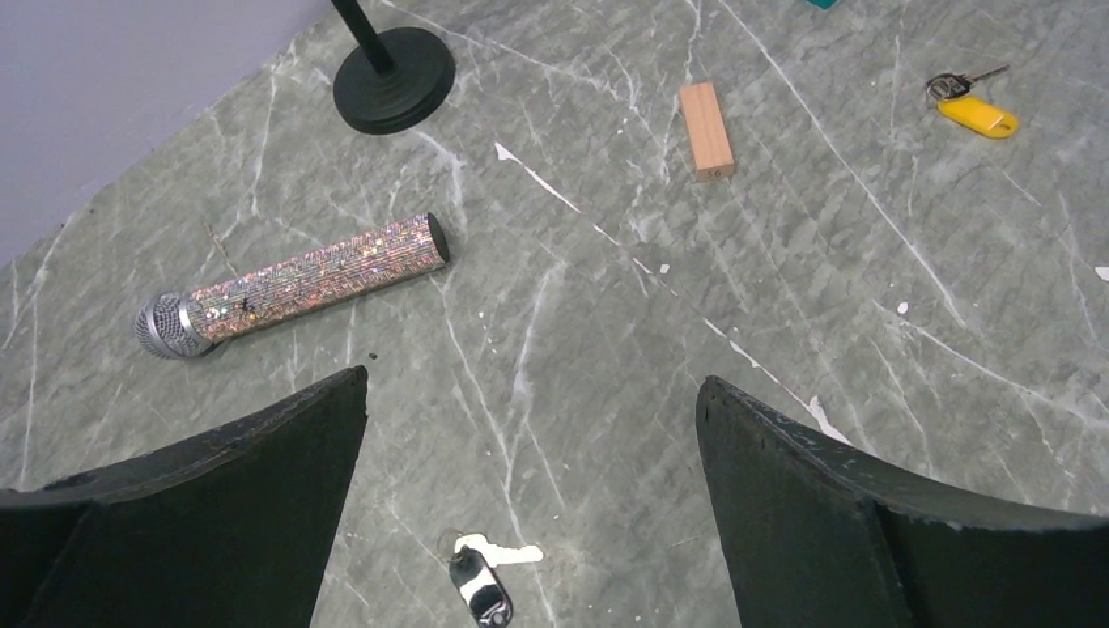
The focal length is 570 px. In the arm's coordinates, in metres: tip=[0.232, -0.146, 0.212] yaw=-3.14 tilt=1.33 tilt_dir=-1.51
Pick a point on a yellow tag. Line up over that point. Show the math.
Yellow tag: pixel (968, 110)
Spot straight below the gripper: (615, 491)
Offset right in the image ≈ 0.241 m
Offset up in the image ≈ 0.234 m
Image right, in the arm's axes = (cos(yaw), sin(yaw)) = (cos(-3.14), sin(-3.14)) = (-1.000, -0.002)
Image up, in the arm's axes = (-sin(yaw), cos(yaw)) = (0.002, -1.000)
Move = offset right · image right + offset up · image up = 0.241 · (-1.000, -0.002) + 0.234 · (0.002, -1.000) = (-0.241, -0.234) m
Target = tip + move = (0.232, -0.146) + (-0.241, -0.234) = (-0.009, -0.380) m
Length of the move = √((-0.241)² + (-0.234)²) = 0.336 m
Lined up to begin with (within 0.02 m)? 0.336 ≥ 0.02, so no
